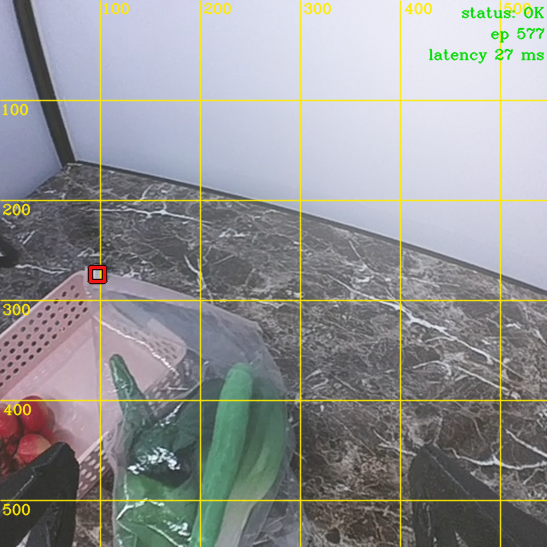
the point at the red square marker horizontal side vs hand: left
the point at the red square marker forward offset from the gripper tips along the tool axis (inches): 9.3
